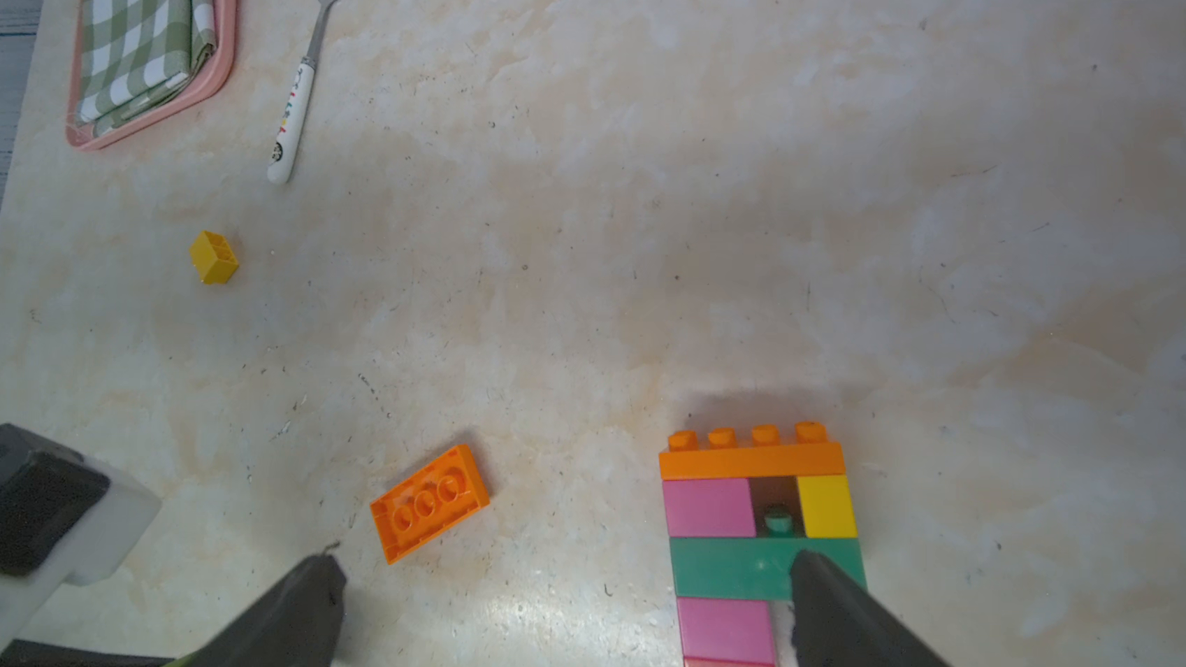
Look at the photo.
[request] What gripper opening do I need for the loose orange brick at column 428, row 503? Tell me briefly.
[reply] 3.1 cm wide.
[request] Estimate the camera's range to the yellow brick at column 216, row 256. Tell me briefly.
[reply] I'd estimate 32.7 cm.
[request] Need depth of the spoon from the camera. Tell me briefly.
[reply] Depth: 33.4 cm.
